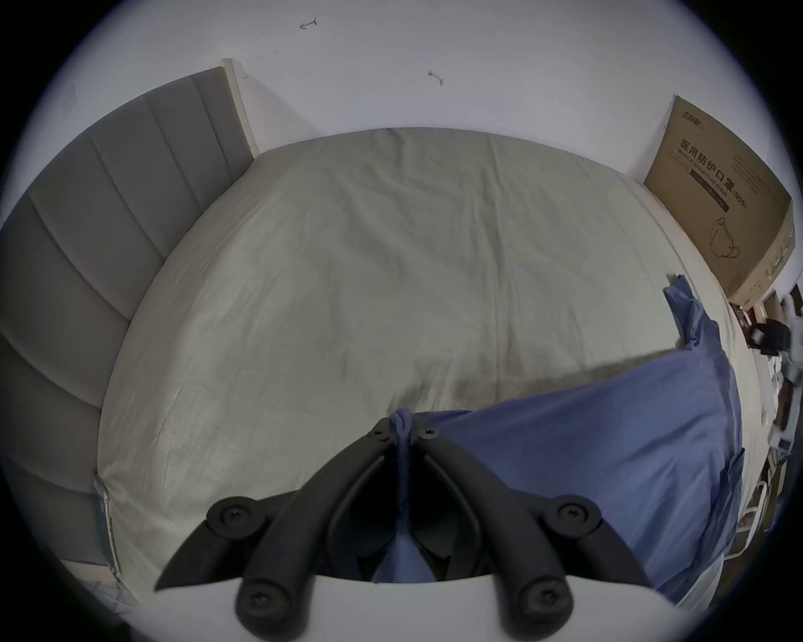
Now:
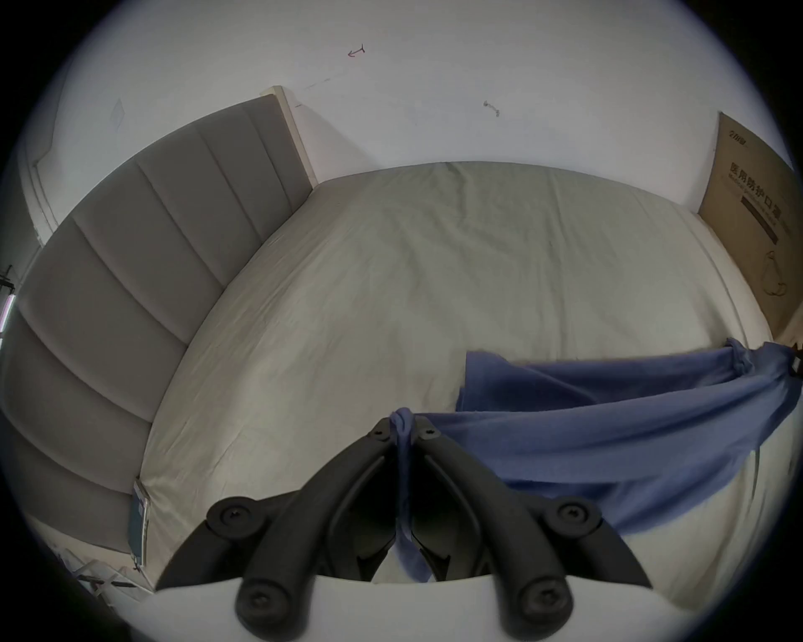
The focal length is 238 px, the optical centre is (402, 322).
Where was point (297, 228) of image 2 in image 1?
[237, 194]
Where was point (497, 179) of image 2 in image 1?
[436, 141]
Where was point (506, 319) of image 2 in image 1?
[441, 248]
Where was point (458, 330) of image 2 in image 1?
[392, 260]
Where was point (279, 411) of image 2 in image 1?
[216, 360]
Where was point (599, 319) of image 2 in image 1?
[535, 249]
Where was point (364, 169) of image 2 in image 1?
[305, 138]
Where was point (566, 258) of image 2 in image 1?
[500, 201]
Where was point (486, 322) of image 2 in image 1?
[420, 252]
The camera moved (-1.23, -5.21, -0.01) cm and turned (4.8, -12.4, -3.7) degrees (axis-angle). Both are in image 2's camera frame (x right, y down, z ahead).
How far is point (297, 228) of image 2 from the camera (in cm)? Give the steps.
In image 1: (237, 194)
Lens distortion: too large to triangulate
Depth by eye ≈ 48.4 cm
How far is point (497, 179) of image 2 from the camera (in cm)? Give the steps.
In image 1: (436, 141)
Lens distortion: too large to triangulate
Depth by eye ≈ 45.7 cm
